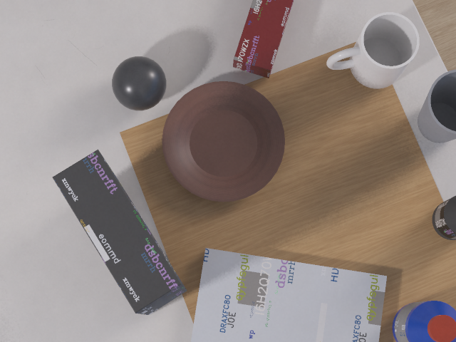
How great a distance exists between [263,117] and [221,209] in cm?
12.6

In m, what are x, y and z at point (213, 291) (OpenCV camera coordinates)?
(-0.018, 0.145, 1.131)

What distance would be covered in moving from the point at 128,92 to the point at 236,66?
0.147 metres

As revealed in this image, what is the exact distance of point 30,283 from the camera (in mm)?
1145

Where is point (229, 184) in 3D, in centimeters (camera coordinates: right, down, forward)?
(0.1, 1.7, 115.7)

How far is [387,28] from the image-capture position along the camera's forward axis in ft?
3.788

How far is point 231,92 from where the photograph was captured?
1.171m

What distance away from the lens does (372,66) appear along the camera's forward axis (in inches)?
43.70

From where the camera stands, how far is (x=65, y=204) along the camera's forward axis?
1161mm

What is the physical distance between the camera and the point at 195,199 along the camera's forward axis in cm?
116.4

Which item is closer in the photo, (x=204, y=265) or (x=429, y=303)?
(x=429, y=303)

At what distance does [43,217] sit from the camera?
45.58 inches

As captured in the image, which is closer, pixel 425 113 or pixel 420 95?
pixel 425 113

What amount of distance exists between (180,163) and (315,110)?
0.600 feet

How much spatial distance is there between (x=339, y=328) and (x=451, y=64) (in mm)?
1155

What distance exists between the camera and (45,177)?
3.825 ft

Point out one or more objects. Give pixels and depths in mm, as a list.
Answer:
- ball (139,83): 1119 mm
- box (119,234): 953 mm
